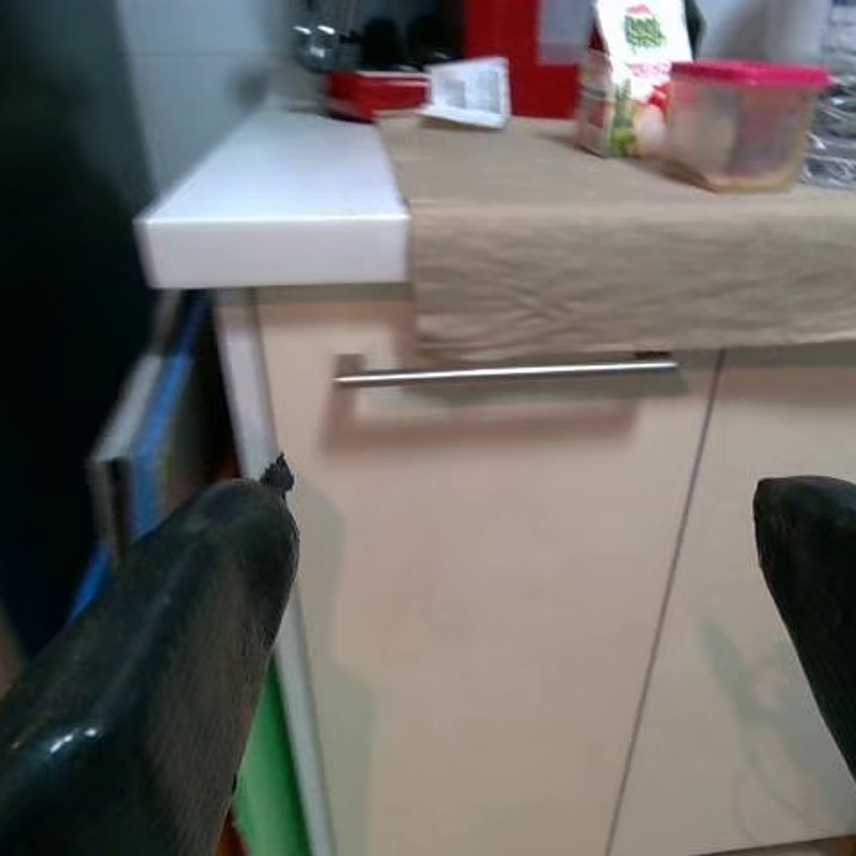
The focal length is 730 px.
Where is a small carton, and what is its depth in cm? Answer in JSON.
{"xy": [632, 81], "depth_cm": 49.7}
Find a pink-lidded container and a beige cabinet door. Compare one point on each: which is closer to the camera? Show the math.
Pink-lidded container: at (744, 122), depth: about 39.9 cm
Beige cabinet door: at (496, 587), depth: about 53.2 cm
Compare the depths: 39.9 < 53.2
Closer to the camera: pink-lidded container
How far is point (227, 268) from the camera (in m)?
0.369
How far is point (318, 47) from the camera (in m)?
0.673
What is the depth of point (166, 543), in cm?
7.5
